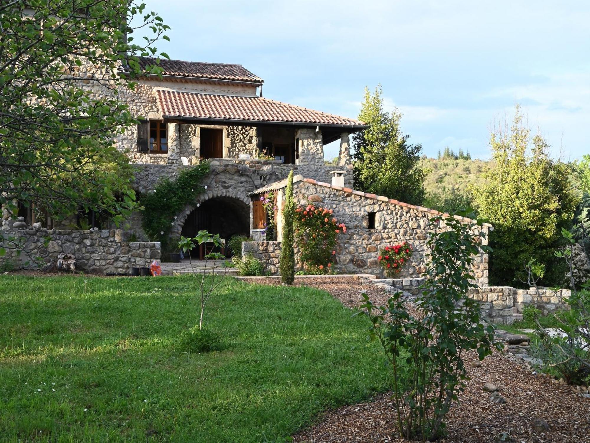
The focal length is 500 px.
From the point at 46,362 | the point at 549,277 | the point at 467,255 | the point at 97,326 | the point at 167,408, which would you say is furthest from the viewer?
the point at 549,277

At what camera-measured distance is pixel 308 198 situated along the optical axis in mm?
14359

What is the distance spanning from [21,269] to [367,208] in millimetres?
9441

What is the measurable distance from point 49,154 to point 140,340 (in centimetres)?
266

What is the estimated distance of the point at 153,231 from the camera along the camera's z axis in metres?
17.0

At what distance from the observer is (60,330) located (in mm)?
6992

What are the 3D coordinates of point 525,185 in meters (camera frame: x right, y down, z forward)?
(8.92, -1.41, 19.25)

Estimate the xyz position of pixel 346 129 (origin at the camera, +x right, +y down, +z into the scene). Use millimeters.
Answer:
(2123, -3769, 20406)

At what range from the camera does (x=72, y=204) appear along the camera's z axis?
4.91 m

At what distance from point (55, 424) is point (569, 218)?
2009cm

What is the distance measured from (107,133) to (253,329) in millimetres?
3417

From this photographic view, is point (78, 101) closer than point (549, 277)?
Yes

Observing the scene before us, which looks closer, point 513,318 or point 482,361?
point 482,361

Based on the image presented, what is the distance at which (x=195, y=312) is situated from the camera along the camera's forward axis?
26.3ft

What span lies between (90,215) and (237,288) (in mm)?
9708

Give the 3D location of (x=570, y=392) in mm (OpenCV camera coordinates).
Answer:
(2813, 1749, 5082)

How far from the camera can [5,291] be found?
927 centimetres

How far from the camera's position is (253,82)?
74.7 ft

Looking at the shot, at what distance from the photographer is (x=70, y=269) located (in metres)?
12.6

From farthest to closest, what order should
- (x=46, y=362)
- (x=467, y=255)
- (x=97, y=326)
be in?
(x=97, y=326) > (x=46, y=362) > (x=467, y=255)

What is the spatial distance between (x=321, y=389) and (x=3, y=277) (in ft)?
29.5

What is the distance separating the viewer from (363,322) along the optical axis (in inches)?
301
